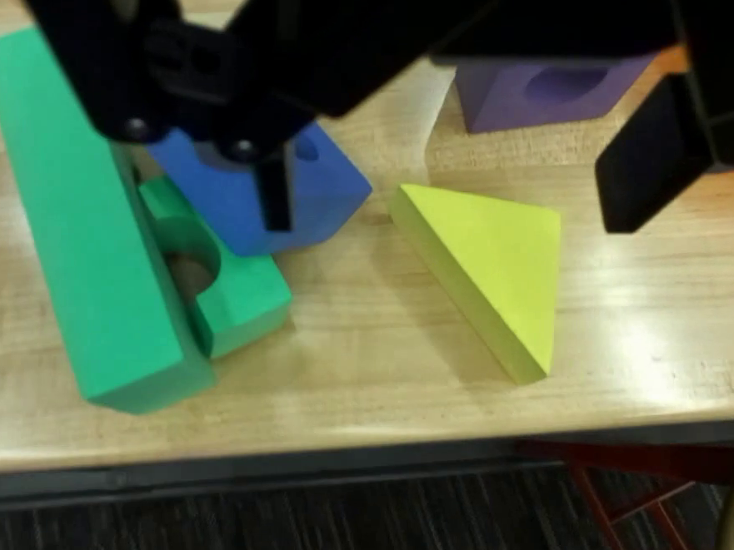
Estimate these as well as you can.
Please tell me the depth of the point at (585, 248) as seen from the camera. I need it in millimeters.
I'd estimate 355 millimeters.
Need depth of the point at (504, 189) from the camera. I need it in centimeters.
Depth: 36.1 centimeters.
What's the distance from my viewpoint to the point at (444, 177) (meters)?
Close to 0.359 meters.
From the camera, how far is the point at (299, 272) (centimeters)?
About 33.1 centimeters.
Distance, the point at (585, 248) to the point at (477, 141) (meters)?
That's roughly 0.087 meters.
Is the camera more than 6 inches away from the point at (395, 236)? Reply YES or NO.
YES
